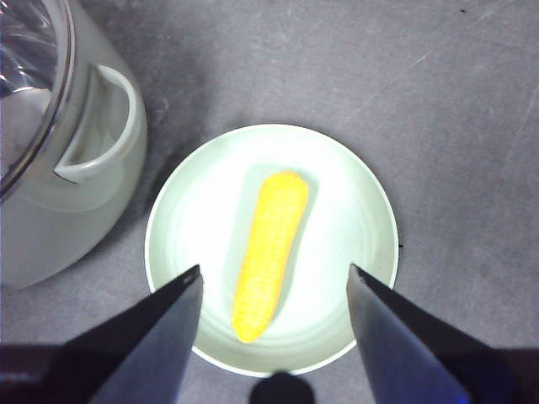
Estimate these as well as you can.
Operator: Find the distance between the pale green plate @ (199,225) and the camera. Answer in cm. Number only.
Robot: 33
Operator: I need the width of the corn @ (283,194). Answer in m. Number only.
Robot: 0.03
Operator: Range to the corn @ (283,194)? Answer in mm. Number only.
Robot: 295
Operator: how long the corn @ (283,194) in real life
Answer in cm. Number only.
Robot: 13
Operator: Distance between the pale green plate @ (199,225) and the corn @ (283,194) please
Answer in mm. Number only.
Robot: 84
